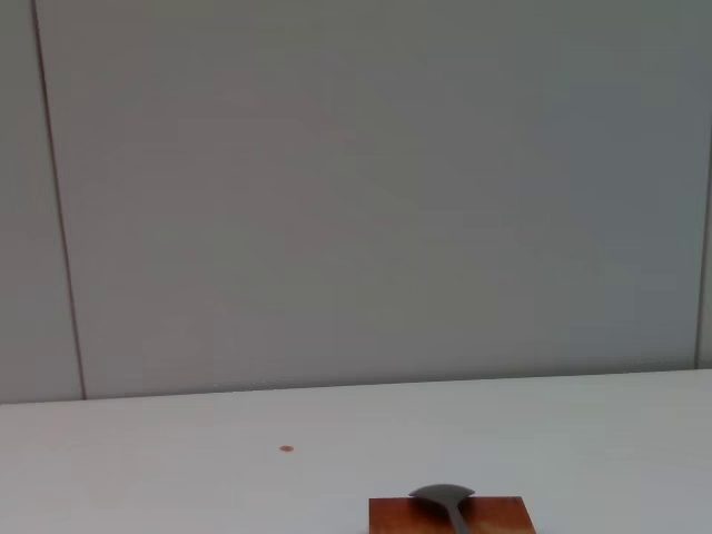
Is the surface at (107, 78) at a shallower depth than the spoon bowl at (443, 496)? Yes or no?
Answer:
no
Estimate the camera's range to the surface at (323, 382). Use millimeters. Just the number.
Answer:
439
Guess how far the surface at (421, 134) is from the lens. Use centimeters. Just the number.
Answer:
40.7
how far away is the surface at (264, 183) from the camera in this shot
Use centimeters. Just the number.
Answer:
40.9
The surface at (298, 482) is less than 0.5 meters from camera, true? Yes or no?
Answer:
yes
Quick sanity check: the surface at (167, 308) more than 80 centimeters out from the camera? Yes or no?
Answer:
no
